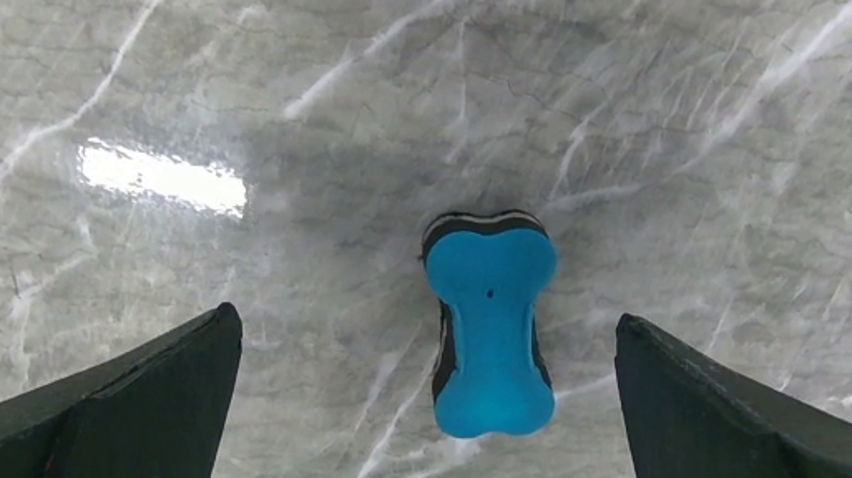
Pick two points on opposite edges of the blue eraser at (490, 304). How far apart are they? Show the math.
Real size: about 7.0 cm
Edge pixels: (488, 217), (494, 432)
Apparent size = sqrt((494 - 488)^2 + (432 - 217)^2) = 215 px
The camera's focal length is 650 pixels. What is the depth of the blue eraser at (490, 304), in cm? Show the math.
Distance = focal length * real size / apparent size = 650 * 7.0 / 215 = 21.2 cm
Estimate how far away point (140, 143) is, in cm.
18.3
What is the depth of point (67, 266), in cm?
19.5
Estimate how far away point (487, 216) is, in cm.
20.3
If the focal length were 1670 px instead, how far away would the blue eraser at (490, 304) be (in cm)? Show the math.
Distance = focal length * real size / apparent size = 1670 * 7.0 / 215 = 54.4 cm
